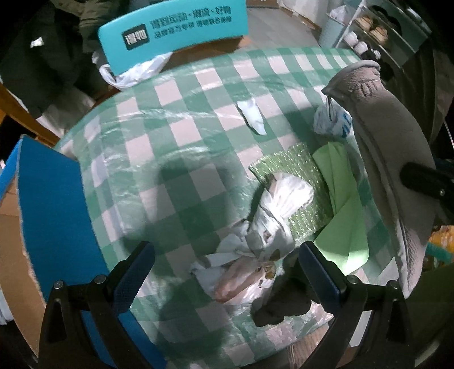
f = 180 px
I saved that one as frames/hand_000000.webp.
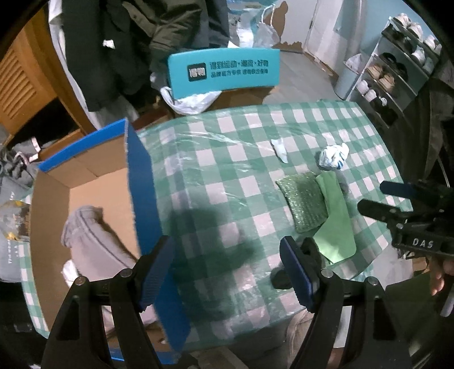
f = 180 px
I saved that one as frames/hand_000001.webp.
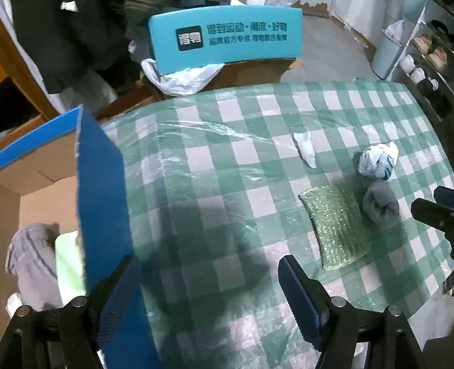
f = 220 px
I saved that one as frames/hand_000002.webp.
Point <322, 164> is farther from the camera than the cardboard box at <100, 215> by 12.8 cm.
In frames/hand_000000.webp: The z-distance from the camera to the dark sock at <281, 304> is 14.1 cm.
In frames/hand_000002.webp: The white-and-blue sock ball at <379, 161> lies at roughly 25.3 cm from the camera.
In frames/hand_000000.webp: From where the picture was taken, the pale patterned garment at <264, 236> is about 14.7 cm away.
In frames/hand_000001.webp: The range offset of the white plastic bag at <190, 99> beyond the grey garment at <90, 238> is 24.3 cm.
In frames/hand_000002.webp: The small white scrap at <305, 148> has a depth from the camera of 28.4 cm.
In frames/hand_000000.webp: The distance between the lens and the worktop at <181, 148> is 19.6 cm.
